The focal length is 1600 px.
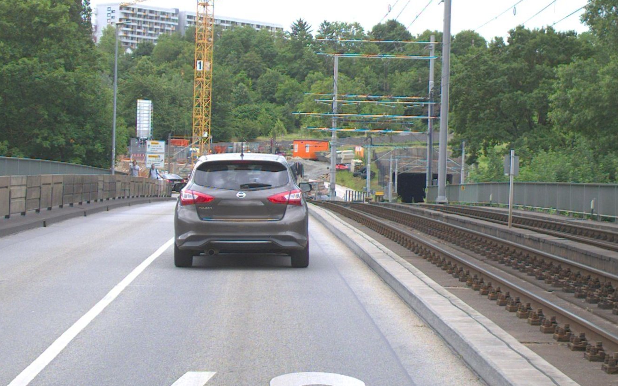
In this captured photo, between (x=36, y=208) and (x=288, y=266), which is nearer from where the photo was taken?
(x=288, y=266)

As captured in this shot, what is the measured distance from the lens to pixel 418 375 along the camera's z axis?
1085 cm

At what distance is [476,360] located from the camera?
11.7 meters

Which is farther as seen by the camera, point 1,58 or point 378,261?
point 1,58

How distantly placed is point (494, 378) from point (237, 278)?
8938mm

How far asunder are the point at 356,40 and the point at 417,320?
65.2m

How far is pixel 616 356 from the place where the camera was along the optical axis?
1214cm

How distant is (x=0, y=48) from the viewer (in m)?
77.4

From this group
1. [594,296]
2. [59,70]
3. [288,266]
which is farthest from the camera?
[59,70]

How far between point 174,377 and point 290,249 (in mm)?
9287

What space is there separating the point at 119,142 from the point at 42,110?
430 cm

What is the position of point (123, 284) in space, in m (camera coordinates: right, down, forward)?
(-2.09, 1.03, 18.10)

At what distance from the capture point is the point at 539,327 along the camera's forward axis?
14.7 metres

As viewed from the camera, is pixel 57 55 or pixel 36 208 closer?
pixel 36 208

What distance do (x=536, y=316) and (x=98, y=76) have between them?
212 feet

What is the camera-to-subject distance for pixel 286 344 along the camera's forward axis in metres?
12.5

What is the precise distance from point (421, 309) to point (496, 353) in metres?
4.58

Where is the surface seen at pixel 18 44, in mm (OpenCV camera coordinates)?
(-14123, -7194, 77712)

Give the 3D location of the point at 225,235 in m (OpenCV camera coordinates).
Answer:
(-1.03, 0.52, 19.86)

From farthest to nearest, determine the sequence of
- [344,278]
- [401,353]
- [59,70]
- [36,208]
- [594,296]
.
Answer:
[59,70], [36,208], [344,278], [594,296], [401,353]

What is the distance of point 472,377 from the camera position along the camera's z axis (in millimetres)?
10858

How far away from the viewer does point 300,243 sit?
1990cm

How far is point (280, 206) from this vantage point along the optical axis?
19982 millimetres
